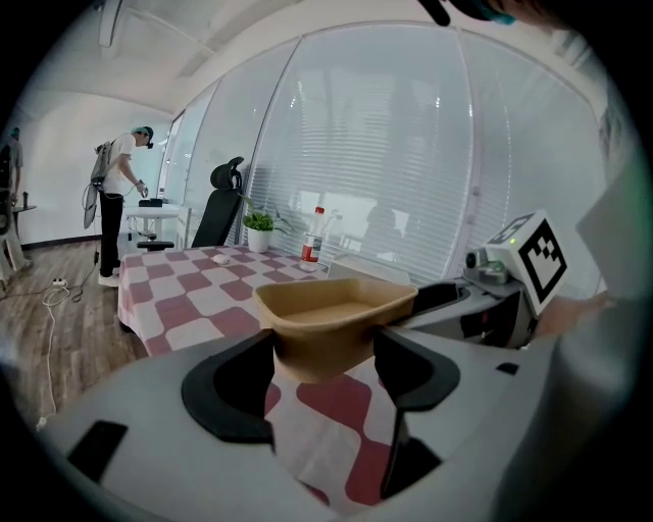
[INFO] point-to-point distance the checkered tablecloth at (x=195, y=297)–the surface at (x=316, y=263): 38.8 centimetres
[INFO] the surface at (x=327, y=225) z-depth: 67.8 centimetres
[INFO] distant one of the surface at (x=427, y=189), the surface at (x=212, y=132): The surface at (x=212, y=132)
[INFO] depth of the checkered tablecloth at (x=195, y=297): 24.2 centimetres
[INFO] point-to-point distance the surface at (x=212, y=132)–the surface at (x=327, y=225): 140.8 centimetres
